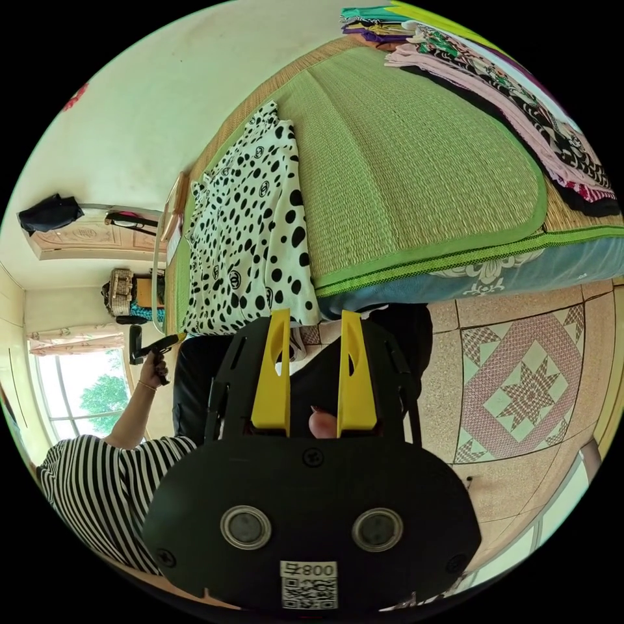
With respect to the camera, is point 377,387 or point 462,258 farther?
point 462,258

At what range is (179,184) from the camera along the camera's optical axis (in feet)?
2.160

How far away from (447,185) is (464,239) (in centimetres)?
6.1

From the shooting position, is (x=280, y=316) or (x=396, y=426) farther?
(x=280, y=316)

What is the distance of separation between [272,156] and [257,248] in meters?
0.200

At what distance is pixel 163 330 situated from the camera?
84.3 centimetres

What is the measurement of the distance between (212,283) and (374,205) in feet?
1.284

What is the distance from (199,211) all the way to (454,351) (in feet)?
3.381

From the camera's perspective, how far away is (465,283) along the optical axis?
146mm

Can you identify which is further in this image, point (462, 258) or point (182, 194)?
point (182, 194)

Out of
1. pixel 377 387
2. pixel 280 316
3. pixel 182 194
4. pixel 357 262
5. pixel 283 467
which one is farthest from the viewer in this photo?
pixel 182 194

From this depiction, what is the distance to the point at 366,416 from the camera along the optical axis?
6.2 cm

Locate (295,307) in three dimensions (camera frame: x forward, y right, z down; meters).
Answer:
(0.229, -0.025, -0.013)

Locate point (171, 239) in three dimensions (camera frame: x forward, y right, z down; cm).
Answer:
(78.4, -80.8, -43.7)

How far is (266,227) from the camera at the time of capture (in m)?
0.264

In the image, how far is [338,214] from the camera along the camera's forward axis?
198 mm

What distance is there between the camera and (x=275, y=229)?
24.1 centimetres

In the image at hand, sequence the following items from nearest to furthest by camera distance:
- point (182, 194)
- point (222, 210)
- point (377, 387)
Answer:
1. point (377, 387)
2. point (222, 210)
3. point (182, 194)

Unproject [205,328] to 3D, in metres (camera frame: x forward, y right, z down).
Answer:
(0.424, -0.283, 0.029)

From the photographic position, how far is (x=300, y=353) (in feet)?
2.896

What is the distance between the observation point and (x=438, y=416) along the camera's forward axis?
1.831 feet

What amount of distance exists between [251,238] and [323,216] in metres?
0.146

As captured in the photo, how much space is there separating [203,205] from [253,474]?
0.720 m
